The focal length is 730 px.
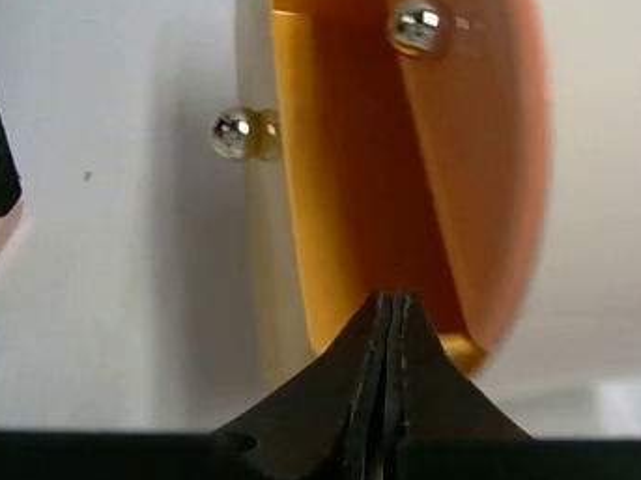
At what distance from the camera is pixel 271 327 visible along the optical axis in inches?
11.40

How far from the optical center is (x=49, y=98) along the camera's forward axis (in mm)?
458

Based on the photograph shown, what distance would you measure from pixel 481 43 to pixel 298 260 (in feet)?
0.306

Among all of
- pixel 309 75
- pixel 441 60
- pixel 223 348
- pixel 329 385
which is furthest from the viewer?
pixel 223 348

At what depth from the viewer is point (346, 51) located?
380 millimetres

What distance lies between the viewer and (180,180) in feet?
1.473

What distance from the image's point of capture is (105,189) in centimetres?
43.7

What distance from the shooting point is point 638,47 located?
0.220 m

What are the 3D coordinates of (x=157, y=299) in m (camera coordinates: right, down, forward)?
(-0.087, 0.032, 0.413)

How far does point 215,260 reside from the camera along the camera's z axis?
43.0cm

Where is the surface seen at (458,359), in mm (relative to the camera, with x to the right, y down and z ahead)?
(48, 41, 251)

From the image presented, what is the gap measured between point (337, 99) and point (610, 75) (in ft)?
0.559

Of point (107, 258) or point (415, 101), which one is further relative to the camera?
point (107, 258)

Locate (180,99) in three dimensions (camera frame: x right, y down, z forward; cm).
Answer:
(-8.7, -8.8, 47.6)

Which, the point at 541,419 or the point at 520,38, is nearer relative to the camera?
the point at 520,38

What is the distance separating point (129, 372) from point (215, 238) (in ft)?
0.296

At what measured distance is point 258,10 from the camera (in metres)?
0.312

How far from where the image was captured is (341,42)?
1.256 ft

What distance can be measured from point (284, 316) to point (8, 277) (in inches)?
7.97

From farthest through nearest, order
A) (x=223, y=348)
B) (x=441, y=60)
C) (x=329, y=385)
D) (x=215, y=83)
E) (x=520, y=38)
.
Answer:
(x=215, y=83), (x=223, y=348), (x=441, y=60), (x=520, y=38), (x=329, y=385)

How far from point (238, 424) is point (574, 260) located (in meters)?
0.164

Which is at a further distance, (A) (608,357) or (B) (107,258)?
(B) (107,258)

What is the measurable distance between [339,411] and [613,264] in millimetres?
168
